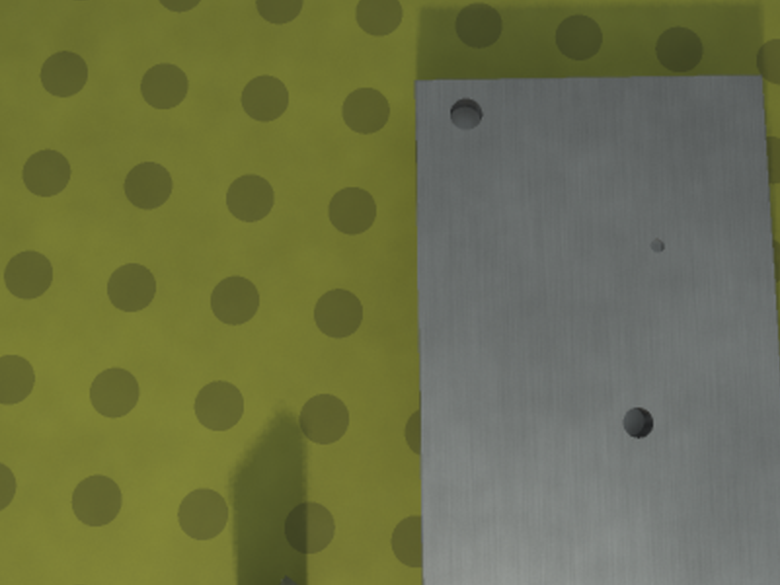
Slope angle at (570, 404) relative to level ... 0°
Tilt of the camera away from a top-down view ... 5°
